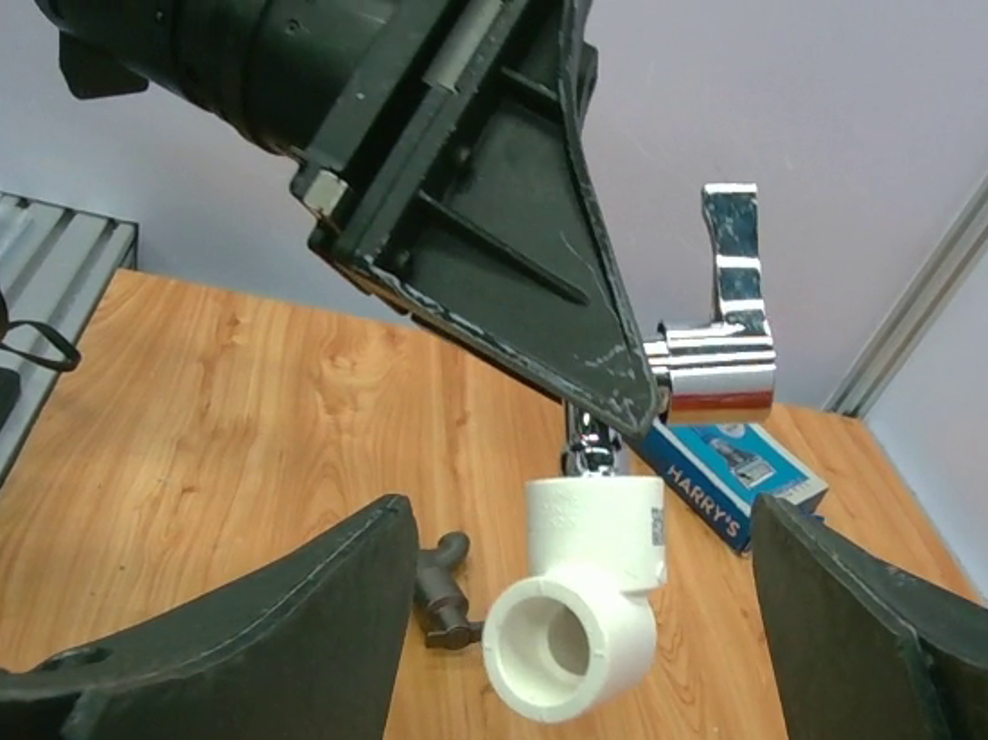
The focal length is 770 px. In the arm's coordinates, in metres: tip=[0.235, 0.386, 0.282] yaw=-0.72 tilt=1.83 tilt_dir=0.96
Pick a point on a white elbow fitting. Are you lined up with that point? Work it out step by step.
White elbow fitting: pixel (570, 627)
Where the gripper would land if lowered straight down: below the image
Gap right in the image ~ 0.020 m
Gap up in the image ~ 0.017 m
Image right, in the arm's axes = (cos(yaw), sin(yaw)) = (cos(-0.72), sin(-0.72)) = (0.752, -0.659)
Image up, in the arm's axes = (-sin(yaw), cos(yaw)) = (0.659, 0.752)
Move = gap right * image right + gap up * image up = 0.020 * (0.752, -0.659) + 0.017 * (0.659, 0.752) = (0.026, 0.000) m
Goal = tip + move = (0.235, 0.386) + (0.026, 0.000) = (0.261, 0.386) m
Distance to move = sqrt(0.026**2 + 0.000**2) = 0.026 m
Lined up (within 0.02 m)? 0.026 >= 0.02, so no
